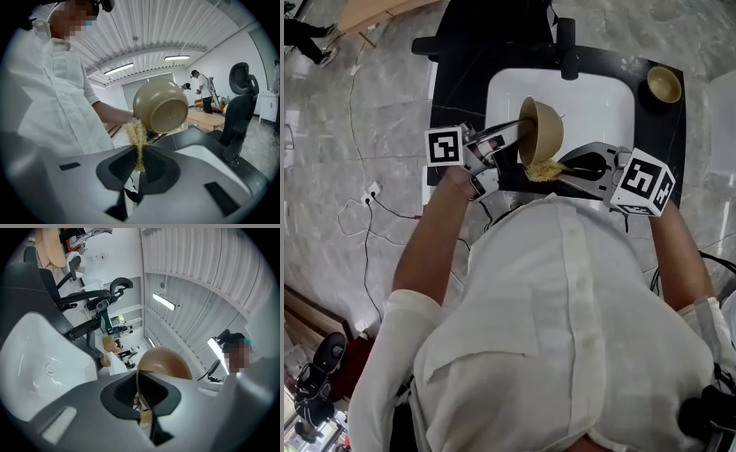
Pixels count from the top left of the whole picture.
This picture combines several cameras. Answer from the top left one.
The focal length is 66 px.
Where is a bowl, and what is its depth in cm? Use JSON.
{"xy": [162, 108], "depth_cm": 8.7}
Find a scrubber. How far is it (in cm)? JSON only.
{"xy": [137, 133], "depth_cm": 9.7}
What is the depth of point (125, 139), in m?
2.181
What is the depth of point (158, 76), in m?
3.704
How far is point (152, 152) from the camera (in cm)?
6.3
